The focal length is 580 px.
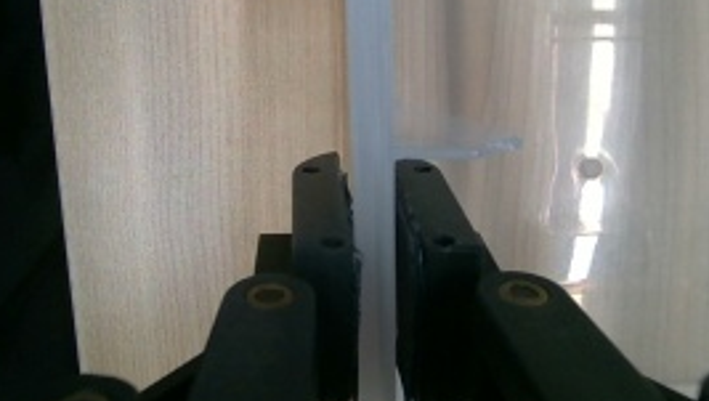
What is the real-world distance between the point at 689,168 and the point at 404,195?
0.419 feet

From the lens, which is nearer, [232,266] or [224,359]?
[224,359]

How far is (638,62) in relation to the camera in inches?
6.65

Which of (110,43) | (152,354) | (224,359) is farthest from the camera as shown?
(152,354)

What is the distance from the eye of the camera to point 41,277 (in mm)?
218

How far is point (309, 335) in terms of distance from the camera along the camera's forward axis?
6.5 centimetres

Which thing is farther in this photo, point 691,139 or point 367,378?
point 691,139

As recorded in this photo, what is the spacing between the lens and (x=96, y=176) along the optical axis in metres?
0.165

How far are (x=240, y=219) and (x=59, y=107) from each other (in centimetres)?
6.2

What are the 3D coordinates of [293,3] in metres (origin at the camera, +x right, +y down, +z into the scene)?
(-0.017, -0.056, 0.159)

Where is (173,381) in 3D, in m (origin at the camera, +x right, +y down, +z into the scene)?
(-0.021, 0.021, 0.066)

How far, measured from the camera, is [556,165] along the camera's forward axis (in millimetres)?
174

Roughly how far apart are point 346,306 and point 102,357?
13.2 centimetres

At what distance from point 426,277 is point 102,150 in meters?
0.123

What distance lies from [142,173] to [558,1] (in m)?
0.130

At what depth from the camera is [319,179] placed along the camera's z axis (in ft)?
0.315

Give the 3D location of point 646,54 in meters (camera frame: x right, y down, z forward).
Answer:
(0.084, -0.042, 0.169)

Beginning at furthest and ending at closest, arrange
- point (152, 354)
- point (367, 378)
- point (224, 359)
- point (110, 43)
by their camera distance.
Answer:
point (152, 354) > point (110, 43) > point (367, 378) > point (224, 359)

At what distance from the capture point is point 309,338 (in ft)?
0.212

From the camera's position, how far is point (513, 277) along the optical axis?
0.247 ft

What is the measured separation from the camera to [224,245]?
172mm
